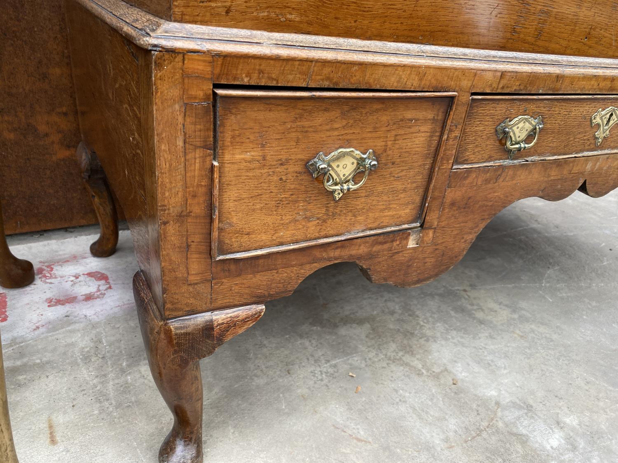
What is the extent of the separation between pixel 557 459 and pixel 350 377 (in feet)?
1.62

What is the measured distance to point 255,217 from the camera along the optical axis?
75cm

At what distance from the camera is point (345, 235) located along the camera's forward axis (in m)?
0.87

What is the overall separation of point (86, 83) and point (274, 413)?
35.6 inches

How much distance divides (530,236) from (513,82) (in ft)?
4.44

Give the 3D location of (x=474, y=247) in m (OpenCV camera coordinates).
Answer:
(0.69, 0.07, 1.94)

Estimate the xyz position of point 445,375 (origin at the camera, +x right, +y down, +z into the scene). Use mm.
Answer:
(365, 384, 1242)

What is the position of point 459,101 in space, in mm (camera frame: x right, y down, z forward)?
(269, -234, 836)

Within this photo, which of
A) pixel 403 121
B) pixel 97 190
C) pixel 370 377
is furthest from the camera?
pixel 97 190

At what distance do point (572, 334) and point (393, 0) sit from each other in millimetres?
1214

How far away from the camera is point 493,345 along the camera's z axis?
137 centimetres

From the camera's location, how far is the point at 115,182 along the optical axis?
1033mm

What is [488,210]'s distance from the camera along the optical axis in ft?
3.43

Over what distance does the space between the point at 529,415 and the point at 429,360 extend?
0.27 meters

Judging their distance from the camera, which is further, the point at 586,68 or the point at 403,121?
the point at 586,68

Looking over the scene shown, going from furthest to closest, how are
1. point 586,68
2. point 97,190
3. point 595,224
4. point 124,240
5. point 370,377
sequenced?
1. point 595,224
2. point 124,240
3. point 97,190
4. point 370,377
5. point 586,68

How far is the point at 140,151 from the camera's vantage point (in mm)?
705

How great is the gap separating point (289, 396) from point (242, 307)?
16.0 inches

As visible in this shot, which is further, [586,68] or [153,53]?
[586,68]

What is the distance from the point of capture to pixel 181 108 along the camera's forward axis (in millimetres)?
613

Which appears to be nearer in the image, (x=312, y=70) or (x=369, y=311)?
(x=312, y=70)

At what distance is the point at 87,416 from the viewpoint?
3.36 feet

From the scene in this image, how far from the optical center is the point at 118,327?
1.29 meters
